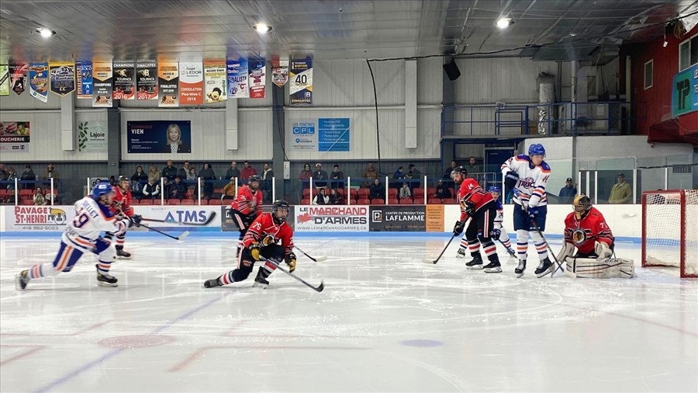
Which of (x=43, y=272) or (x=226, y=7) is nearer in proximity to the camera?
(x=43, y=272)

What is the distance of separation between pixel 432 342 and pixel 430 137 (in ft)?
50.2

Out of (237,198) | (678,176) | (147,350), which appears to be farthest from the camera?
(678,176)

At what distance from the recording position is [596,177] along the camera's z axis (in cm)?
1218

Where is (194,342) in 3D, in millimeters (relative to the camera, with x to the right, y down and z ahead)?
(-977, 919, 3664)

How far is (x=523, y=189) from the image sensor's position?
673cm

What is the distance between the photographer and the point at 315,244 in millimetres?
11695

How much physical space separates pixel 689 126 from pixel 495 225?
7.39 m

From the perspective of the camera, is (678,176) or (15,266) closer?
(15,266)

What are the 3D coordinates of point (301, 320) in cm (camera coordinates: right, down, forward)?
(-36, 92, 432)

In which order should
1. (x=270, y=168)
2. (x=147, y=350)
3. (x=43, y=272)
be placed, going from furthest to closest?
(x=270, y=168) → (x=43, y=272) → (x=147, y=350)

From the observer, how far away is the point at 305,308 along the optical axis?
480 centimetres

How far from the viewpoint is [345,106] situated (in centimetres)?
1872

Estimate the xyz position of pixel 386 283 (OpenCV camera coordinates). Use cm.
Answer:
(41, 94, 626)

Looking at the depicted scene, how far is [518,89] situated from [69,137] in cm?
1463

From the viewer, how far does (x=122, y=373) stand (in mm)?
2953

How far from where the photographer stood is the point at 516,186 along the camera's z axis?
6.77m

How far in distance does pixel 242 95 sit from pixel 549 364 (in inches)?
493

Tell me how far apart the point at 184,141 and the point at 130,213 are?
1055cm

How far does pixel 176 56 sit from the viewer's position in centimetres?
1460

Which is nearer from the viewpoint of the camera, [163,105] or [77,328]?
[77,328]

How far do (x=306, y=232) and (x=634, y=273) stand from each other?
344 inches

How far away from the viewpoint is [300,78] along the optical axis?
1439 centimetres
